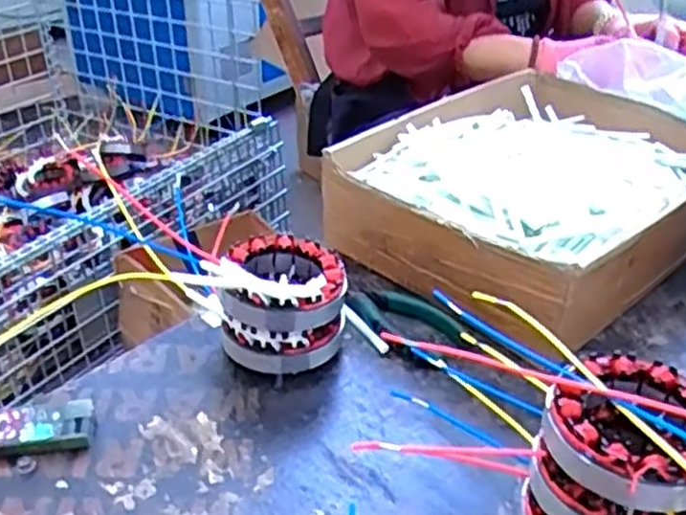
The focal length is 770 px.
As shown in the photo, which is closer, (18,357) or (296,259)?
(296,259)

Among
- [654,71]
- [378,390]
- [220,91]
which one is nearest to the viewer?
[378,390]

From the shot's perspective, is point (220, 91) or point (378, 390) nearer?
point (378, 390)

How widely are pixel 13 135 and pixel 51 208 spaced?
0.476m

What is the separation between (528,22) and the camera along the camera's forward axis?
3.603ft

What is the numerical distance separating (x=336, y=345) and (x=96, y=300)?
703 mm

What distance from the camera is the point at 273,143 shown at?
4.596 feet

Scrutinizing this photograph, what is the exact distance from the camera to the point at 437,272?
57.8 cm

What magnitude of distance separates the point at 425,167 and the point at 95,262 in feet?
2.228

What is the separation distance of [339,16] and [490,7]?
215 mm

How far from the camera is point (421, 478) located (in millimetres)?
461

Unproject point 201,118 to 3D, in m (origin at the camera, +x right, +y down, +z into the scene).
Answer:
(-0.285, -0.280, 1.540)

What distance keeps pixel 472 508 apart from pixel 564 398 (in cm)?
10.2

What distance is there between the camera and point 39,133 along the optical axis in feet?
5.507

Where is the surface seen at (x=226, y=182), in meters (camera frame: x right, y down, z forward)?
(-0.206, -0.133, 1.353)

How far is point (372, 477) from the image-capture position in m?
0.464

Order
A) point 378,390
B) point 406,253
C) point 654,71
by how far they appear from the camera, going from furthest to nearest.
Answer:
point 654,71 → point 406,253 → point 378,390

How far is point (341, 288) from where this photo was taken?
51.9cm

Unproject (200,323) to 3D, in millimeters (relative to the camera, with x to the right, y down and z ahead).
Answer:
(-108, 49, 577)

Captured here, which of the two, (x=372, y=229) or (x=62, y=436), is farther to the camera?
(x=372, y=229)

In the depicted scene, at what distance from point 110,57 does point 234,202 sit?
0.435m

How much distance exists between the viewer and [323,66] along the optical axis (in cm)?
124.1

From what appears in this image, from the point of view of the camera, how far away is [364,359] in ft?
1.810
